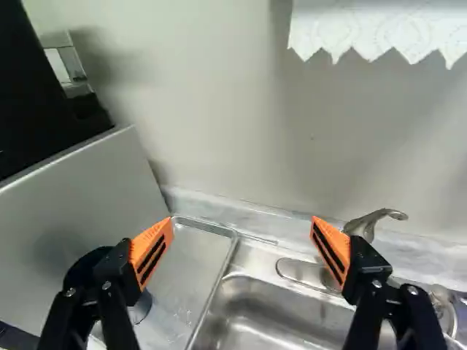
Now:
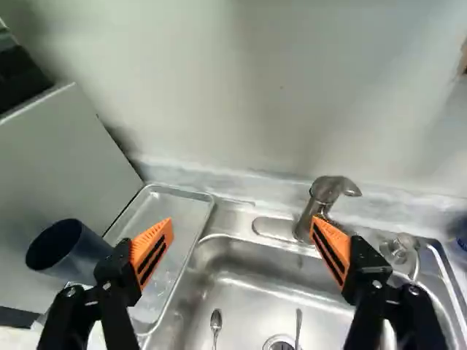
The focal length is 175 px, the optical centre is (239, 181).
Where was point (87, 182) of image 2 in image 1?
[126, 211]
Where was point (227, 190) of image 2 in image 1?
[250, 227]
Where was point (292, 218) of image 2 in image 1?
[318, 261]
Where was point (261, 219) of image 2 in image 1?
[285, 260]
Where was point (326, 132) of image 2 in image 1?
[353, 179]
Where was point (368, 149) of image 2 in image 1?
[394, 197]
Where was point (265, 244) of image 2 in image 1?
[287, 288]
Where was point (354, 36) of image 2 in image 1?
[380, 102]
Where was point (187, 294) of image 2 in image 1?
[203, 338]
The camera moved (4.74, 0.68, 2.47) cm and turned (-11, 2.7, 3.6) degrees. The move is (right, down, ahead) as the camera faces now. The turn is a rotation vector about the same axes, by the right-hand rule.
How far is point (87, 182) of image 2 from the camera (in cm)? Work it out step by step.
Same point in image 1: (126, 211)
Lens distortion: small
Corrected for the turn = (126, 211) rotated by (11, -2.7, -3.6) degrees = (117, 185)
Parallax in x = 117 - 87 = 30 px
Pixels from centre = 117 - 239 = -122 px
Depth = (focal length · move right - pixels from centre · move ahead) / parallax = (175 · 4.74 - (-122) · 2.47) / 30 = (829.5 - (-301.34)) / 30 = 1130.84 / 30 = 37.7 cm
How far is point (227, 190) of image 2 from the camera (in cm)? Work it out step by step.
Same point in image 1: (250, 227)
Lens distortion: small
Corrected for the turn = (250, 227) rotated by (11, -2.7, -3.6) degrees = (243, 192)
Parallax in x = 243 - 227 = 16 px
Pixels from centre = 243 - 239 = 4 px
Depth = (focal length · move right - pixels from centre · move ahead) / parallax = (175 · 4.74 - 4 · 2.47) / 16 = (829.5 - 9.88) / 16 = 819.62 / 16 = 51.2 cm
